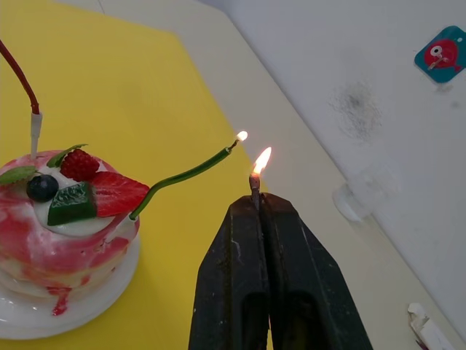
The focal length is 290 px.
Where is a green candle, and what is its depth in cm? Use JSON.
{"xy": [209, 164], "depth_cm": 13.0}
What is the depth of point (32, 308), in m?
0.162
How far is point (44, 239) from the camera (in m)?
0.140
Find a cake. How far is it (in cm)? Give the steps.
Location: (68, 230)
Edges: (16, 292), (94, 157)
Size in pixels = sqrt((94 - 16)^2 + (292 - 157)^2) = 156 px
True size ≈ 8.3 cm
Depth = focal length * true size / size in pixels = 290 * 8.3 / 156 = 15.4 cm
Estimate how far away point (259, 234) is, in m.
0.072
